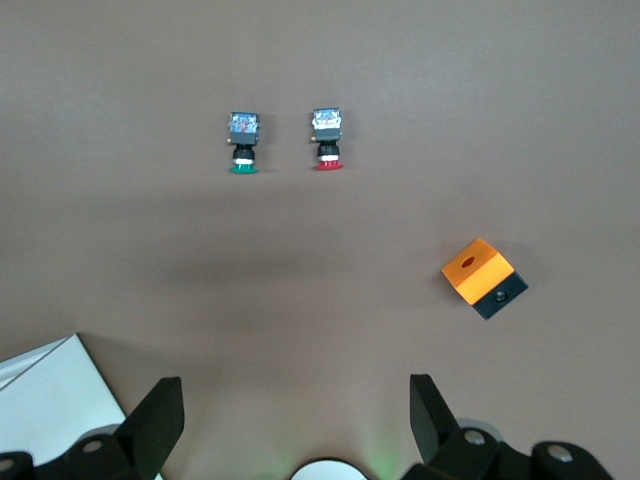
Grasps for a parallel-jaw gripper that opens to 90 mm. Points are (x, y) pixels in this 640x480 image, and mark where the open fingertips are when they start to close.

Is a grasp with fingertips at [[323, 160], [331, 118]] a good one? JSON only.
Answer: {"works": false, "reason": "too_narrow"}

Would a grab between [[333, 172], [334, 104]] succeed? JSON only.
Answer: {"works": true}

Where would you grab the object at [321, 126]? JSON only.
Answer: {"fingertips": [[306, 140], [348, 138]]}

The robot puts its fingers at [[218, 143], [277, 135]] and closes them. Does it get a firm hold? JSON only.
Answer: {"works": true}

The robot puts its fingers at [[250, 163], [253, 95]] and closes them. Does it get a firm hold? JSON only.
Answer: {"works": false, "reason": "finger_hits_object"}

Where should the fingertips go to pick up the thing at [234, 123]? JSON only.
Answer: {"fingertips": [[226, 141], [266, 145]]}

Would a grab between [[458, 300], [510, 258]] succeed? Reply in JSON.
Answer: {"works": true}

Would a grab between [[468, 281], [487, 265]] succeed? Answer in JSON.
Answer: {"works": false, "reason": "too_narrow"}

